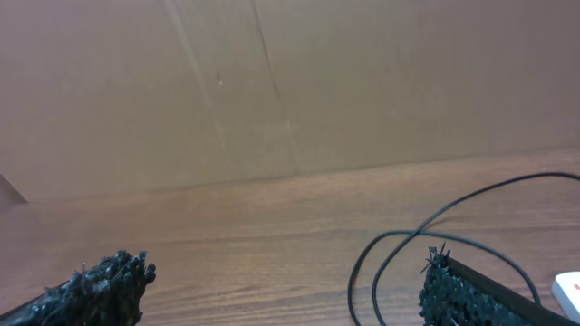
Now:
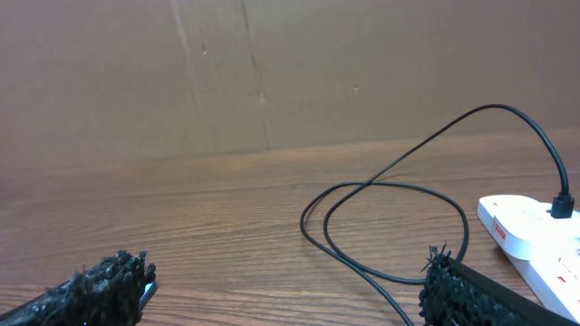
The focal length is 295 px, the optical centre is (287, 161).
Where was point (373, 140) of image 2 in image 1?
[413, 163]
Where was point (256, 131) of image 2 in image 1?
[283, 159]
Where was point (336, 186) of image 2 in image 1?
[380, 235]
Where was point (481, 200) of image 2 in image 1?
[558, 278]
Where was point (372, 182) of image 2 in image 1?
[421, 231]
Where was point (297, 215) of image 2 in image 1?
[341, 278]
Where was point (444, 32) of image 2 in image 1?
[502, 45]
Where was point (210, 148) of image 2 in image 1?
[236, 176]
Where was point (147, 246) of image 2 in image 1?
[189, 318]
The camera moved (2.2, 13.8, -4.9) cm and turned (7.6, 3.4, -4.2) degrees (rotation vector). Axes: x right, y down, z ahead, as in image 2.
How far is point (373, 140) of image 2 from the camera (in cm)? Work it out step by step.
Same point in image 1: (413, 163)
Lens distortion: small
Corrected for the turn = (413, 163) rotated by (-7.6, -3.4, 4.2) degrees = (392, 210)
Disparity in y = 210 - 140 = 70 px
Pixels from centre = 210 - 161 = 49 px
Depth = (focal length * move down - pixels from centre * move ahead) / disparity = (295 * 13.8 - 49 * (-4.9)) / 70 = (4071 - (-240.1)) / 70 = 4311.1 / 70 = 61.6 cm
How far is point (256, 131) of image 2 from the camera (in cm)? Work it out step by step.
Same point in image 1: (283, 159)
Lens distortion: small
Corrected for the turn = (283, 159) rotated by (-7.6, -3.4, 4.2) degrees = (264, 197)
Disparity in y = 197 - 131 = 66 px
Pixels from centre = 197 - 161 = 36 px
Depth = (focal length * move down - pixels from centre * move ahead) / disparity = (295 * 13.8 - 36 * (-4.9)) / 66 = (4071 - (-176.4)) / 66 = 4247.4 / 66 = 64.4 cm
